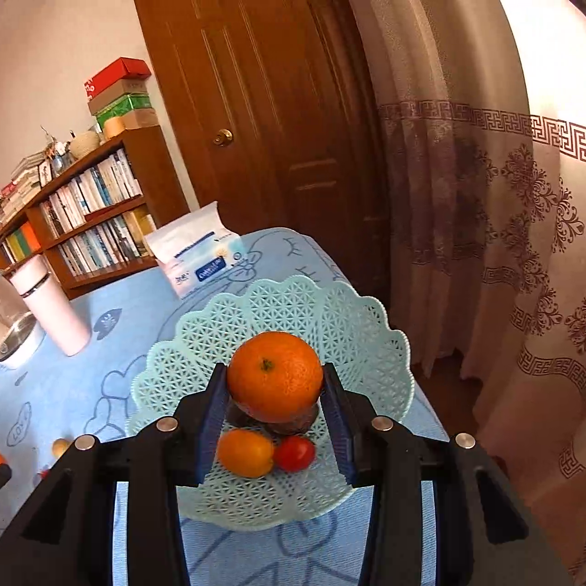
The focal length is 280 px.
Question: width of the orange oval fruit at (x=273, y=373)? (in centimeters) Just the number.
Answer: 3.7

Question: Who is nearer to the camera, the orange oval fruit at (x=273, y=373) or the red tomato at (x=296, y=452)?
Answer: orange oval fruit

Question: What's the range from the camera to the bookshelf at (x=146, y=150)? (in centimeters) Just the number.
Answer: 86.9

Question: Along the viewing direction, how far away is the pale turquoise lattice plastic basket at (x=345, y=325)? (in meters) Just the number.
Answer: 0.236

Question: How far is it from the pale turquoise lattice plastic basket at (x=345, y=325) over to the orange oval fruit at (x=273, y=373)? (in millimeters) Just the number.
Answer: 149

